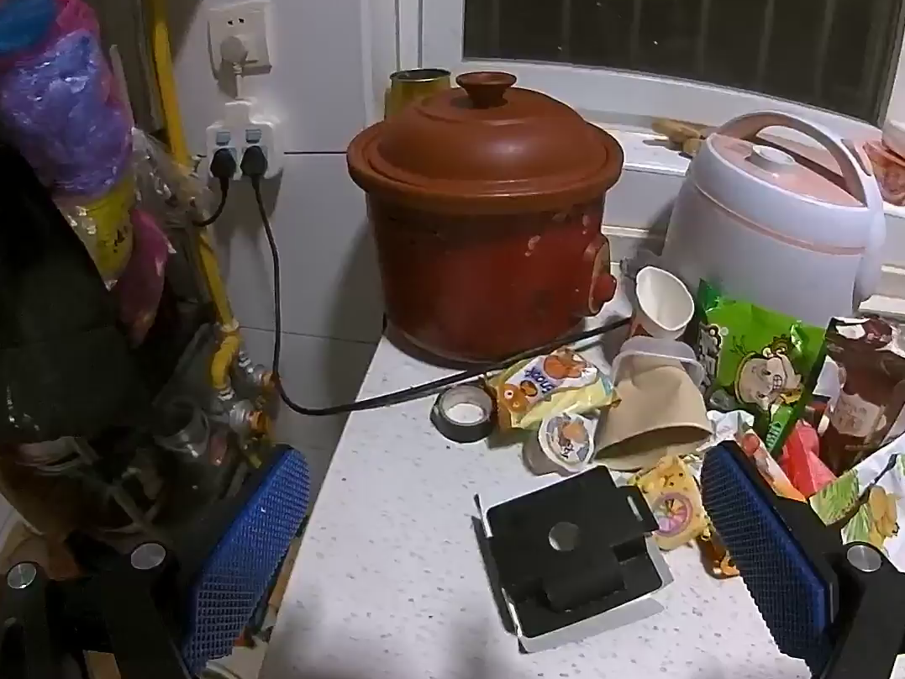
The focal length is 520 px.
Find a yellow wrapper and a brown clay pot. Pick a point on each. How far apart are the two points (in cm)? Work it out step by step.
Yellow wrapper: at (547, 387), depth: about 40.4 cm
Brown clay pot: at (488, 235), depth: about 37.1 cm
Difference in the image plane: about 12.4 cm
Depth difference = 40.4 - 37.1 = 3.3 cm
Straight-line distance = sqrt(difference in the image plane^2 + depth difference^2) = sqrt(12.4^2 + 3.3^2) = 12.8 cm
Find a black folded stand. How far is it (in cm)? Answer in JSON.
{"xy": [572, 556], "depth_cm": 28.7}
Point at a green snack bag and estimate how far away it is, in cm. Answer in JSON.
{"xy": [747, 362], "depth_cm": 37.0}
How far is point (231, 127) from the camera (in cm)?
52.9
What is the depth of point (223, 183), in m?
0.555
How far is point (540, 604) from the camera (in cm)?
28.4
